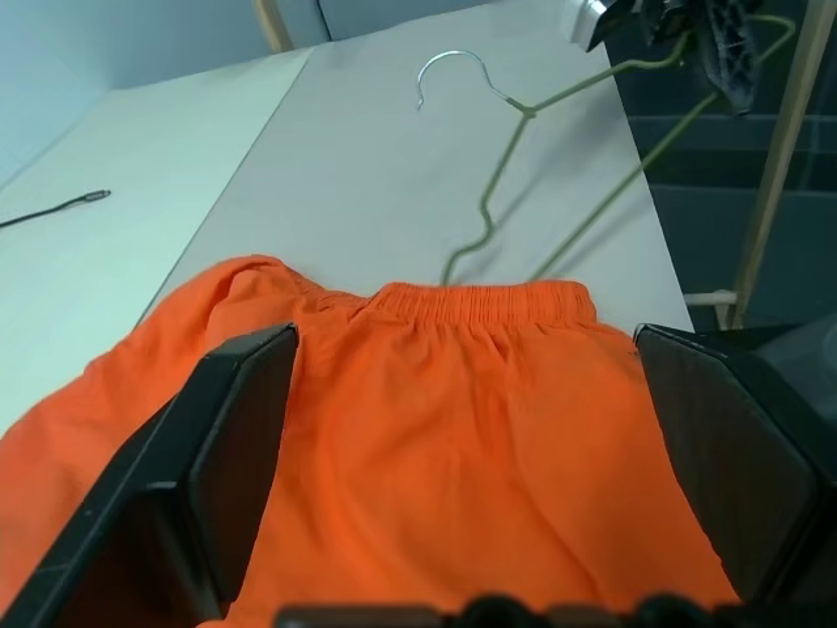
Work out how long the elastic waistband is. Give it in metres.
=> 0.129m.
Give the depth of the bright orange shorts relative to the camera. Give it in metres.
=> 0.241m.
